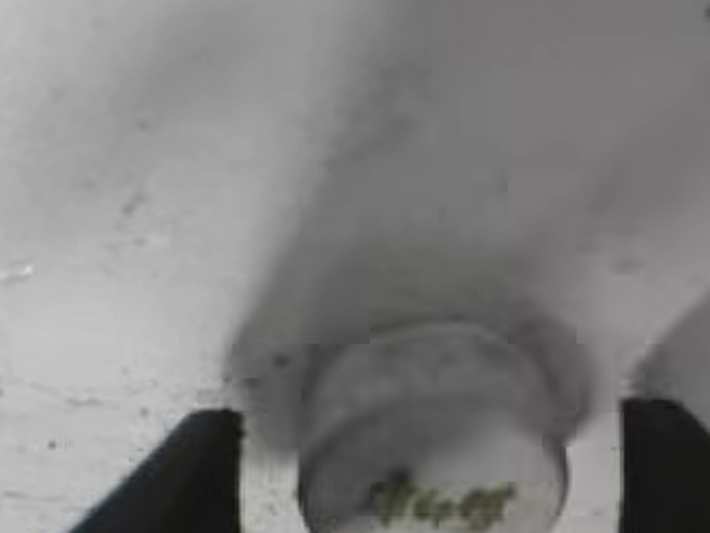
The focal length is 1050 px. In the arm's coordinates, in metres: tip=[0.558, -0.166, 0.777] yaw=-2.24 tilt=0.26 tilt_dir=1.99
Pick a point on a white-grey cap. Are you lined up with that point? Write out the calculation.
White-grey cap: pixel (433, 478)
Spot straight below the gripper: (433, 490)
Gap right in the image ≈ 0.001 m
Gap up in the image ≈ 0.015 m
Image right, in the arm's axes = (cos(yaw), sin(yaw)) = (cos(-2.24), sin(-2.24)) = (-0.620, -0.784)
Image up, in the arm's axes = (-sin(yaw), cos(yaw)) = (0.784, -0.620)
Move = gap right · image right + gap up · image up = 0.001 · (-0.620, -0.784) + 0.015 · (0.784, -0.620) = (0.011, -0.010) m
Goal = tip + move = (0.558, -0.166) + (0.011, -0.010) = (0.569, -0.176) m
Distance to move = √(0.011² + (-0.010)²) = 0.015 m
Lined up (within 0.02 m)? 0.015 < 0.02, so yes
